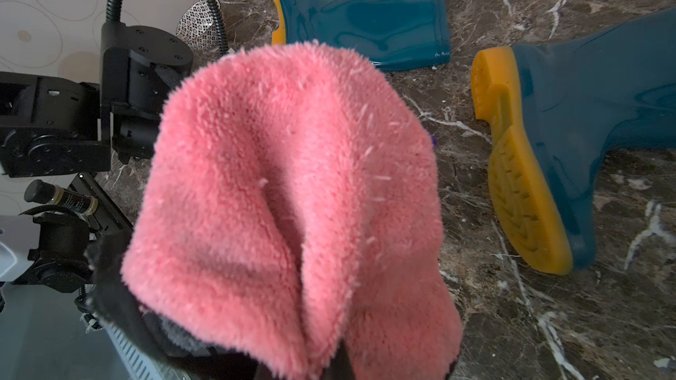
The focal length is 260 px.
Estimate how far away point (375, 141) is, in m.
0.073
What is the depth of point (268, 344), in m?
0.062
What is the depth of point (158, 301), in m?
0.066
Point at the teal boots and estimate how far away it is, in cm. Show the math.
Pixel: (369, 23)
Endpoints: (277, 8), (447, 21)
Size in pixels = sqrt((447 - 277)^2 + (21 - 8)^2) = 170 px
Actual size ≈ 27.4 cm
Distance = focal length * actual size / size in pixels = 260 * 27.4 / 170 = 41.9 cm
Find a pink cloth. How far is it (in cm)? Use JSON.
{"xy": [288, 184], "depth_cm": 7.4}
